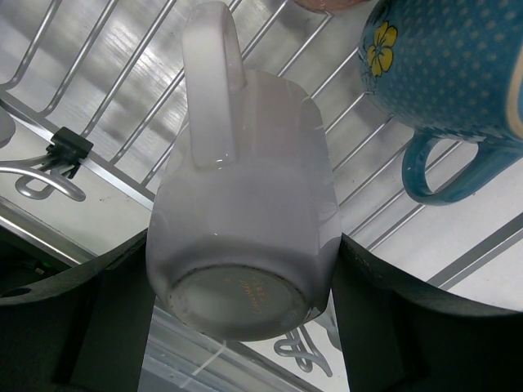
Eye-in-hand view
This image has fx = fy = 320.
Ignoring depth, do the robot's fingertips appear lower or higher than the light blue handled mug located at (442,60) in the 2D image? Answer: lower
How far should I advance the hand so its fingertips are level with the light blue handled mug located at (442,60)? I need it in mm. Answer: roughly 33 mm
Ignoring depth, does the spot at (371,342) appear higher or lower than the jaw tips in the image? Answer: lower
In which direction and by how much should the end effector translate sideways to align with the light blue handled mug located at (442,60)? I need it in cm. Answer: 7.2 cm right
